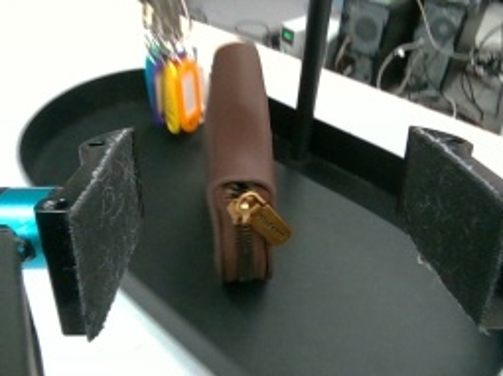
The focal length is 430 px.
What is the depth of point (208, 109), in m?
0.189
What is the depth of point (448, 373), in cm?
18.0
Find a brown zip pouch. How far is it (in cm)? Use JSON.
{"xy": [241, 172], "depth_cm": 15.2}
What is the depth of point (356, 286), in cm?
21.5
